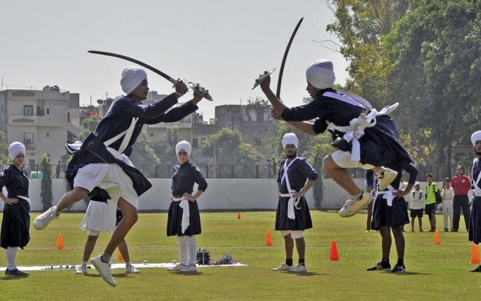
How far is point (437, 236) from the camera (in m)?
27.266
